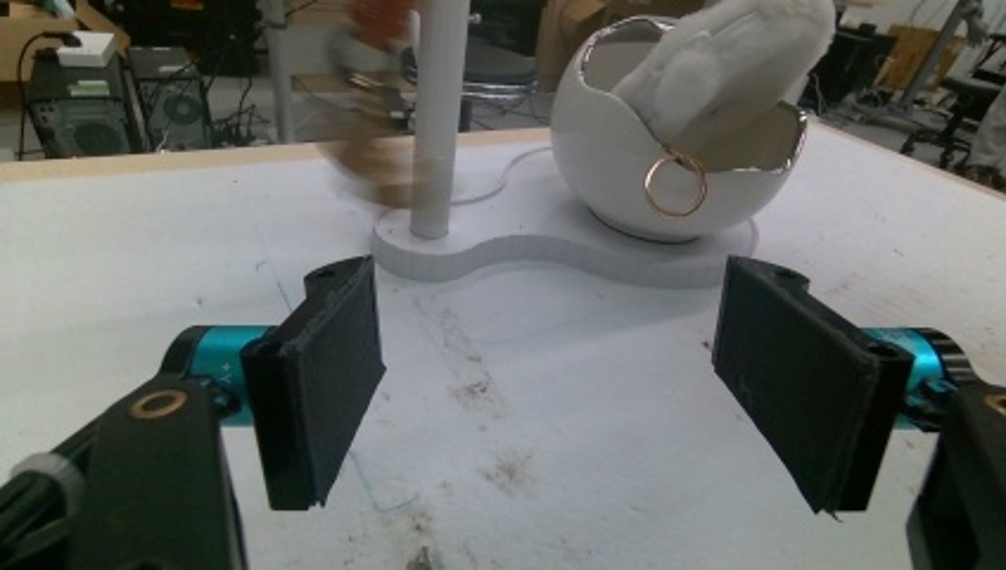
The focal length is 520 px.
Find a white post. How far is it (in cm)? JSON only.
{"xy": [435, 219], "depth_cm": 26.4}
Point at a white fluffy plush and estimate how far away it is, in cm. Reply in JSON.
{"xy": [739, 51], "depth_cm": 21.9}
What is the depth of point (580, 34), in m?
2.594
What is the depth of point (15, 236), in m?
0.239
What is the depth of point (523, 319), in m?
0.246
